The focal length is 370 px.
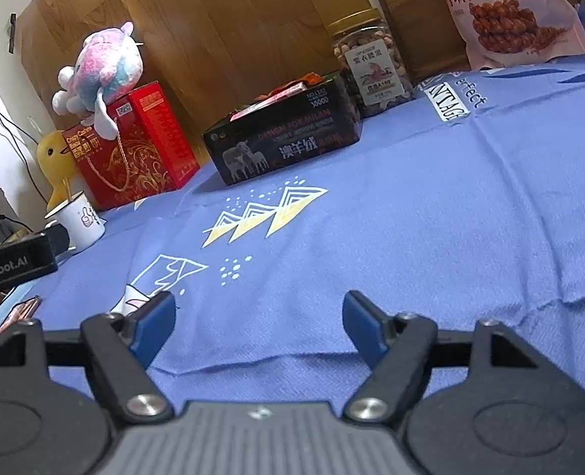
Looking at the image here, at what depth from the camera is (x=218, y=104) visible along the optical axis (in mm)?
675

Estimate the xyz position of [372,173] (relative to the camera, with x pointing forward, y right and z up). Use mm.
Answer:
(351, 77, 60)

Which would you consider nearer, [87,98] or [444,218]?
[444,218]

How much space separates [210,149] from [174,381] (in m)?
0.35

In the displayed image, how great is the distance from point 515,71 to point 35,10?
931mm

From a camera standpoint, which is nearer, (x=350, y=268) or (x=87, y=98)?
(x=350, y=268)

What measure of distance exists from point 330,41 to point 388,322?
1.950 ft

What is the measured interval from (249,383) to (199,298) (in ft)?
0.38

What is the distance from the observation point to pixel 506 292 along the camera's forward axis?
0.17 metres

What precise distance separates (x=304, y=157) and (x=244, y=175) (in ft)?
0.29

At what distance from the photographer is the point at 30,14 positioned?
585 millimetres

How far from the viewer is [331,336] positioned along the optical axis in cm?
21.3

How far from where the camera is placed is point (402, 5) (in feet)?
1.65

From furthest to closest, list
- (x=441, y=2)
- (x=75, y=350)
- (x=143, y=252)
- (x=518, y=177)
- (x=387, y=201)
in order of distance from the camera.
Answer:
(x=441, y=2) > (x=143, y=252) > (x=387, y=201) > (x=518, y=177) > (x=75, y=350)

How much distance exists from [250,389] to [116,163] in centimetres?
56.9

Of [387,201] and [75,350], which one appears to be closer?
[75,350]

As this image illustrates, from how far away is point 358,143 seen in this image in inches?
17.70

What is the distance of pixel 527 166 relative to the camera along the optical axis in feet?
0.79

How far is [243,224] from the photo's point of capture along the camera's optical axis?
386 mm

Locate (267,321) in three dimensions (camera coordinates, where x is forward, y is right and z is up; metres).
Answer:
(0.247, -0.016, -0.057)

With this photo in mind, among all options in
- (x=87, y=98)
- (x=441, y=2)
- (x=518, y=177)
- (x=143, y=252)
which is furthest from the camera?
(x=87, y=98)

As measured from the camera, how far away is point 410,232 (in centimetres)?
25.7

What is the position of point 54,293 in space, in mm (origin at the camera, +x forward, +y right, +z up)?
(460, -342, -88)
